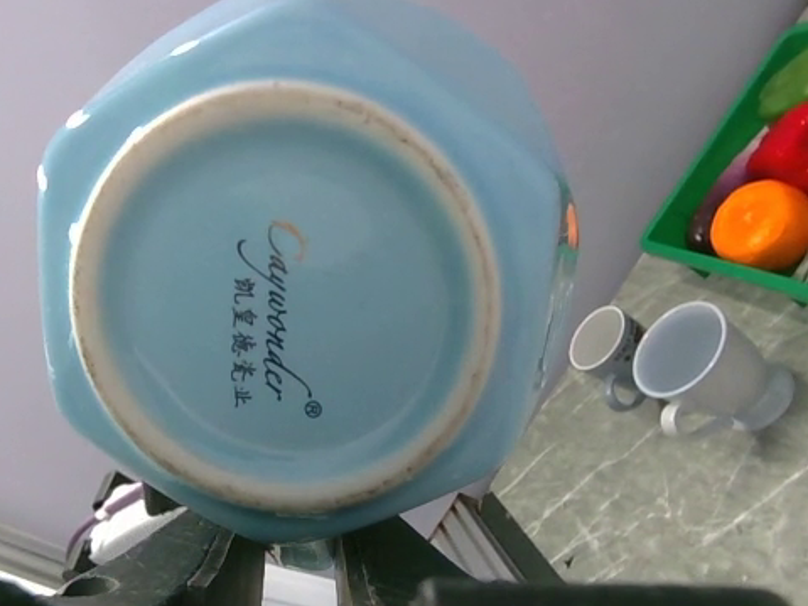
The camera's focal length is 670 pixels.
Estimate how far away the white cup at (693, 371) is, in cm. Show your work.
True size ≈ 11.7 cm
Edge pixels: (648, 332), (758, 429)
Size in the image = sqrt((758 - 648)^2 + (429 - 332)^2) = 147 px
Depth = focal length * true size / size in the image = 670 * 11.7 / 147 = 53.3 cm
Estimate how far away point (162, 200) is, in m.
0.073
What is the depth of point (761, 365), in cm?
52.2
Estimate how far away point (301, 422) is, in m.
0.083
